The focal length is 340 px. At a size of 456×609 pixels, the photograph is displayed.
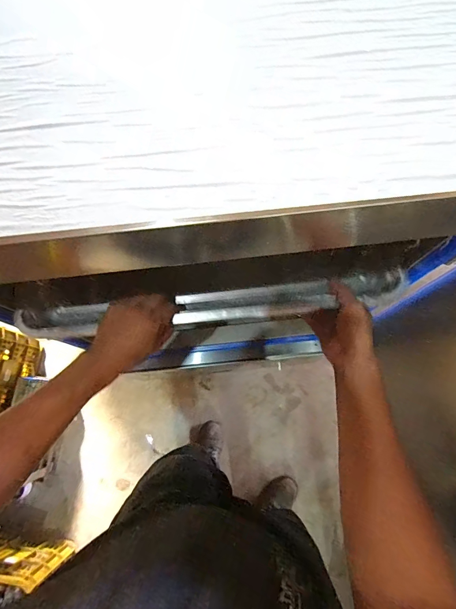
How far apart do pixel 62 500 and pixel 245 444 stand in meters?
0.77

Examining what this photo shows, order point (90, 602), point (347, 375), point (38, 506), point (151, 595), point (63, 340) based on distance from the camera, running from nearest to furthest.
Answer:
1. point (90, 602)
2. point (151, 595)
3. point (347, 375)
4. point (63, 340)
5. point (38, 506)

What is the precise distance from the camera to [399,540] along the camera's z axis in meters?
0.33

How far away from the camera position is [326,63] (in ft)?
0.75

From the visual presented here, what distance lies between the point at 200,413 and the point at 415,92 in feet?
4.52

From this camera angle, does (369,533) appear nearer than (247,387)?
Yes

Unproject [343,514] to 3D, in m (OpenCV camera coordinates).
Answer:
(0.130, 0.235, 0.385)

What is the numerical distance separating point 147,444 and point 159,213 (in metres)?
1.41

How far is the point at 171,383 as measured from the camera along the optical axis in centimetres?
143.1

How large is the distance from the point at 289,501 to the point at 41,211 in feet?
4.59

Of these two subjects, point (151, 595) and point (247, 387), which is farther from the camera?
point (247, 387)

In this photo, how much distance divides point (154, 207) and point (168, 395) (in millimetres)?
1324

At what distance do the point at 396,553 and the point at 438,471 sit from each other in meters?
1.11

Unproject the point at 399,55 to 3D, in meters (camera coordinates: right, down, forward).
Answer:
(0.114, -0.165, 0.229)

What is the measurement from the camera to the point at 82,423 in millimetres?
1445

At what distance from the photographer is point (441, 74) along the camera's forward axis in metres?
0.23

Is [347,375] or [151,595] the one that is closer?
[151,595]

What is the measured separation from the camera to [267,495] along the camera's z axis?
132.1 centimetres

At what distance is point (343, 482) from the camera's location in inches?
15.66

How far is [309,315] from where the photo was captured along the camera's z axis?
0.51 m

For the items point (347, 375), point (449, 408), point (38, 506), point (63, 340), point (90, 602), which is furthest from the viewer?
point (38, 506)

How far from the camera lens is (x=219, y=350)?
1.09 metres

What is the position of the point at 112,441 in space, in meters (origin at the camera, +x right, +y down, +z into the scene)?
(-0.496, 0.586, 1.476)
